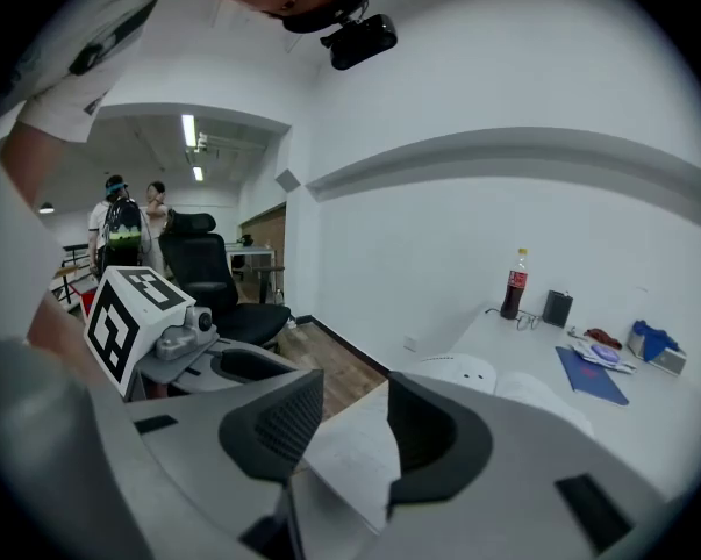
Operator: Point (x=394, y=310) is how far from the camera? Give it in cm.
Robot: About 111.7cm.
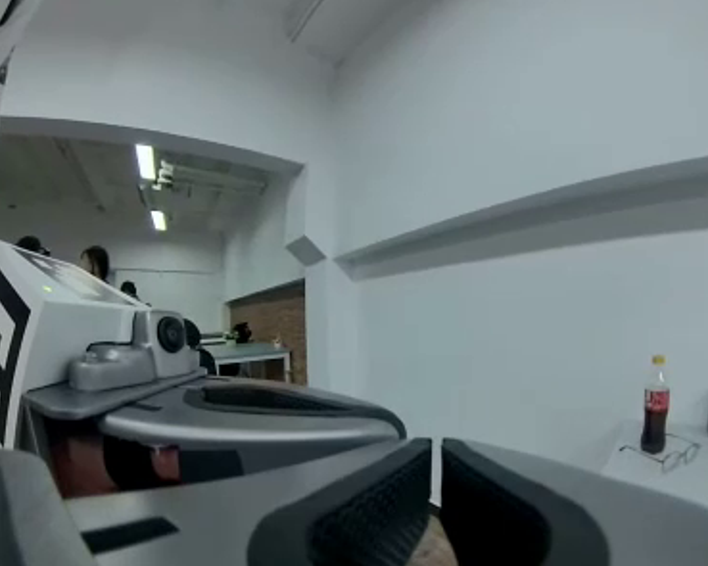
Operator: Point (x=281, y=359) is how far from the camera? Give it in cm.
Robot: About 319.9cm.
